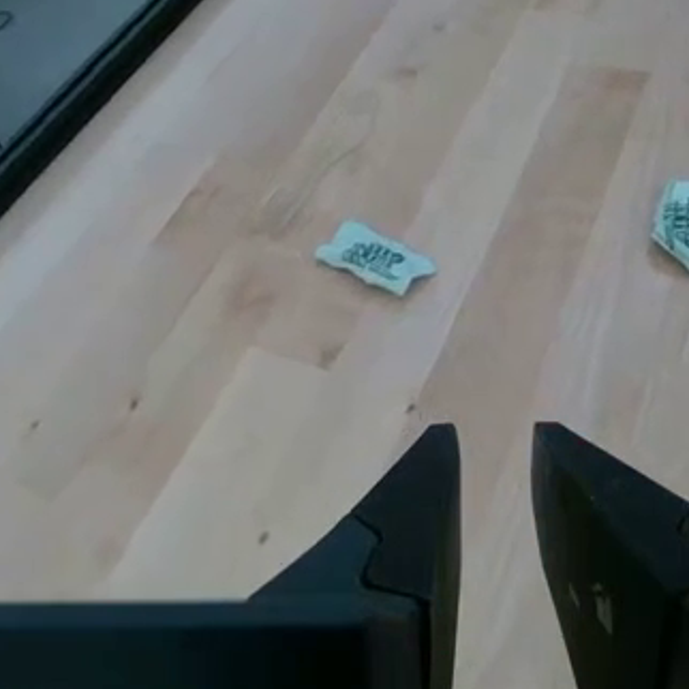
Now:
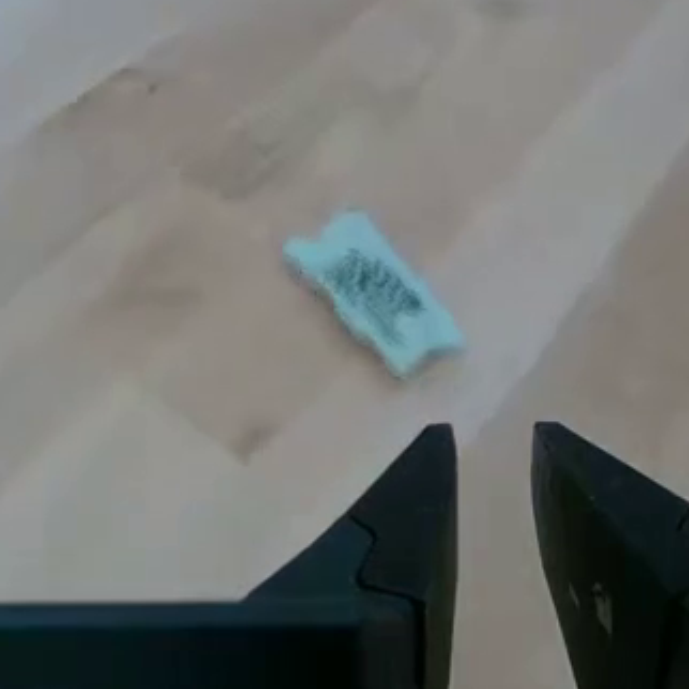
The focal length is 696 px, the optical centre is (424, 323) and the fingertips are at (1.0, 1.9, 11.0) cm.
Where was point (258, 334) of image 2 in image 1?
[314, 303]
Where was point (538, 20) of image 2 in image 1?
[433, 74]
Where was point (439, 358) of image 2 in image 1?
[421, 279]
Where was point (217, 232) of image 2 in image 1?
[274, 259]
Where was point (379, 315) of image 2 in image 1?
[380, 270]
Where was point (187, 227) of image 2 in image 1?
[257, 262]
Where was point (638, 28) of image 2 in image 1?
[499, 53]
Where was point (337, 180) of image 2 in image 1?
[333, 209]
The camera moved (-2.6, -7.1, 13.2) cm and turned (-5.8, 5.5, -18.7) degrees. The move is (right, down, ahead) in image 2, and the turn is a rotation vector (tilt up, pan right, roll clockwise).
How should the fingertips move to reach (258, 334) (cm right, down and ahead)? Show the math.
In image 1: (314, 303)
Lens distortion: small
Without the rotation = (314, 303) rotated by (5.8, -5.5, 18.7) degrees = (268, 186)
Shift in y = 186 - 334 = -148 px
Pixels from centre = 186 - 323 = -137 px
Depth = (focal length * move down - pixels from centre * move ahead) / shift = (696 * (-7.1) - (-137) * 13.2) / (-148) = (-4941.6 - (-1808.4)) / (-148) = -3133.2 / (-148) = 21.2 cm
Right of the camera = (x - centre x) * depth / focal length = (258 - 424) * 21.2 / 696 = -5.1 cm
Down from the camera = (y - centre y) * depth / focal length = (334 - 323) * 21.2 / 696 = 0.3 cm
From the fingertips = (right, down, depth) - fingertips = (-5.1, 0.3, 21.2) - (1.0, 1.9, 11.0) = (-6.1, -1.6, 10.2) cm
Would closing now pinch that exact spot? no
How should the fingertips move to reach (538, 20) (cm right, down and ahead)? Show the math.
In image 1: (433, 74)
Lens distortion: small
Without the rotation = (433, 74) rotated by (5.8, -5.5, 18.7) degrees = (461, -1)
Shift in x = 461 - 538 = -77 px
Pixels from centre = 461 - 424 = 37 px
Depth = (focal length * move right - pixels from centre * move ahead) / shift = (696 * (-2.6) - 37 * 13.2) / (-77) = (-1809.6 - 488.4) / (-77) = -2298 / (-77) = 29.8 cm
Right of the camera = (x - centre x) * depth / focal length = (538 - 424) * 29.8 / 696 = 4.9 cm
Down from the camera = (y - centre y) * depth / focal length = (20 - 323) * 29.8 / 696 = -13.0 cm
From the fingertips = (right, down, depth) - fingertips = (4.9, -13.0, 29.8) - (1.0, 1.9, 11.0) = (3.9, -14.9, 18.8) cm
Would closing now pinch that exact spot? no
